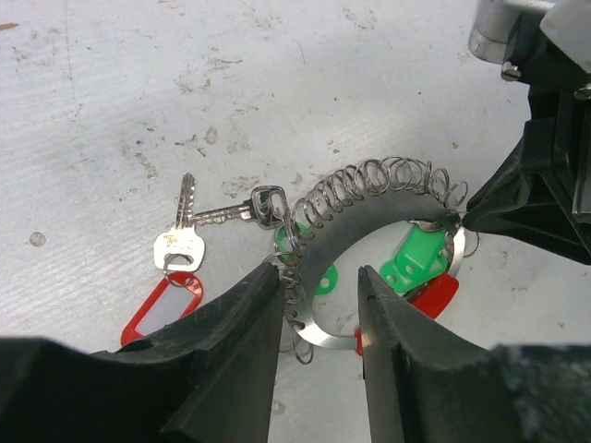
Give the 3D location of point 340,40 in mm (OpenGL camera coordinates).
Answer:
(31, 123, -270)

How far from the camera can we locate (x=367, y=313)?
0.337 ft

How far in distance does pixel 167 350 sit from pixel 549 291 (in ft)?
0.99

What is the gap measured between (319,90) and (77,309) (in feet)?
0.60

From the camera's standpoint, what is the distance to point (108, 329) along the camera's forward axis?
0.20 m

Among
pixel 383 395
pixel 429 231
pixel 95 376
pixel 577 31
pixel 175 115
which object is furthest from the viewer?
pixel 429 231

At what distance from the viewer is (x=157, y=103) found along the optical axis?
0.23m

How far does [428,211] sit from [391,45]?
0.408 feet

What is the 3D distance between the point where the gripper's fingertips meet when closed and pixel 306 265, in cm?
7.5

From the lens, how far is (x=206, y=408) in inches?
2.58

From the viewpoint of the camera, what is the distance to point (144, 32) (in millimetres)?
234

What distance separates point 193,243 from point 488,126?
0.759ft

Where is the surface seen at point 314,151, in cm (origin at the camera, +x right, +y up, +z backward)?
(1.2, 4.3, -24.9)

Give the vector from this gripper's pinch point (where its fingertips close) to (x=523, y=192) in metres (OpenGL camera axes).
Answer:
(0.095, 0.032, -0.023)

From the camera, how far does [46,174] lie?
0.679 ft

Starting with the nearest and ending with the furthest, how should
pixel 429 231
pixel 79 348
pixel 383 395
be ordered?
pixel 383 395 < pixel 79 348 < pixel 429 231

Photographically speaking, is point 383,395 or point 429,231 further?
point 429,231

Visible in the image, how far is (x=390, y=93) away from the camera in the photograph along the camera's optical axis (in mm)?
273

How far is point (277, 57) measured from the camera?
0.26 metres

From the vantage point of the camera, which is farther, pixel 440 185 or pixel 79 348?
pixel 440 185

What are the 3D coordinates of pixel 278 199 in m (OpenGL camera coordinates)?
(-0.009, 0.013, -0.237)

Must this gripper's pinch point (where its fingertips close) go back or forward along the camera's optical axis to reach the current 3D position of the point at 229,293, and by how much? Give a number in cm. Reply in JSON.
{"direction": "back", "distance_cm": 3.9}

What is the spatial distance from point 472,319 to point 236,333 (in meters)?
0.22

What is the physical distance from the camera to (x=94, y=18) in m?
0.23

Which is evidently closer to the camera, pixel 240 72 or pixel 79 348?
pixel 79 348

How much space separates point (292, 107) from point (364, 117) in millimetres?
50

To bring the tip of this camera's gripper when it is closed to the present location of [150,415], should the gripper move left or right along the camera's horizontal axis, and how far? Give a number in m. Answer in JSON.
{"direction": "left", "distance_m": 0.028}
